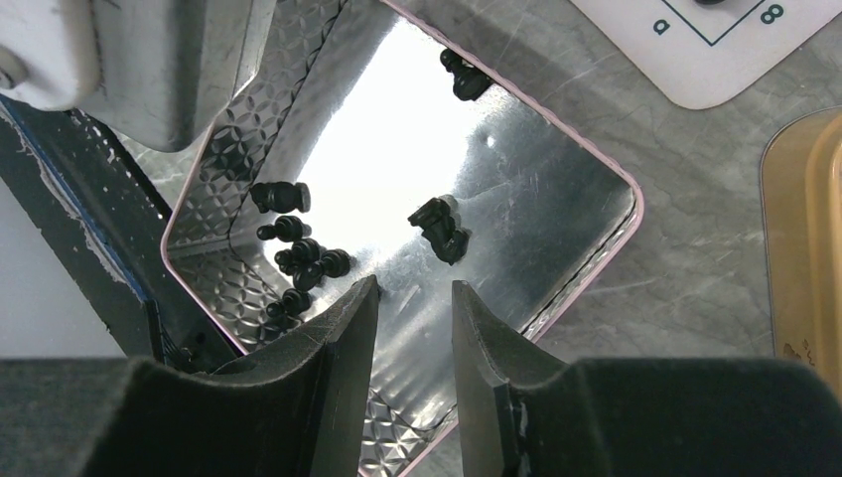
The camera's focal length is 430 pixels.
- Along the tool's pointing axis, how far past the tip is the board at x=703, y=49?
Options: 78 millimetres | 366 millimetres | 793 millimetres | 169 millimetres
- 78 millimetres
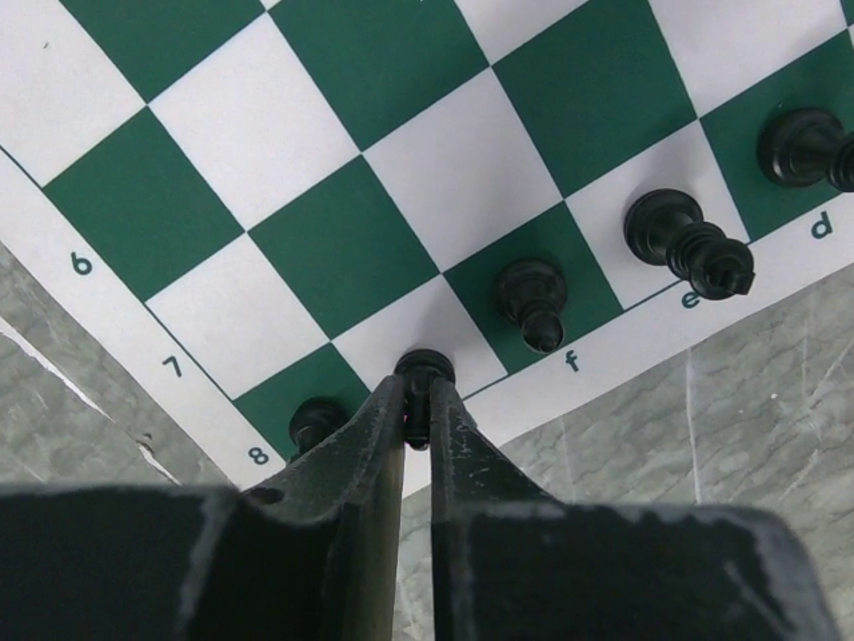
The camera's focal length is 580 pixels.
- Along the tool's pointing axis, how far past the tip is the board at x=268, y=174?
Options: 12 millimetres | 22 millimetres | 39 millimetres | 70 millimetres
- 39 millimetres
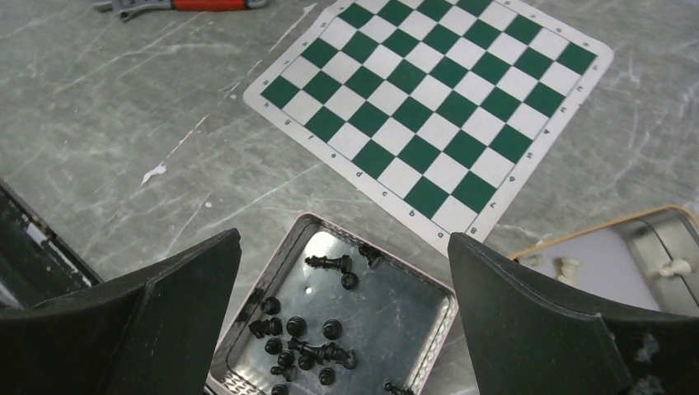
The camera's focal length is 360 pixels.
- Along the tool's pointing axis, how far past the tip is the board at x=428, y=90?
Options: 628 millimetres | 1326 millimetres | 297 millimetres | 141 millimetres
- 297 millimetres
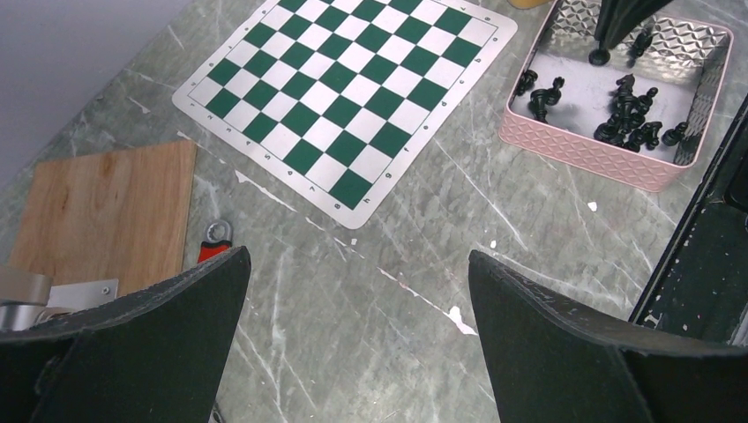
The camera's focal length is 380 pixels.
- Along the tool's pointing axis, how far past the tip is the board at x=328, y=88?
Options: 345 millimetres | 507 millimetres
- 345 millimetres
